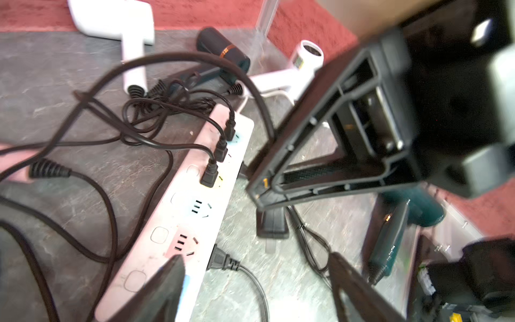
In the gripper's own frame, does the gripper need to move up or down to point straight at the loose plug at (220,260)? down
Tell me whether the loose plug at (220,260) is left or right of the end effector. left
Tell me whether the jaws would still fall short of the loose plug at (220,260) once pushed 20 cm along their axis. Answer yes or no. no
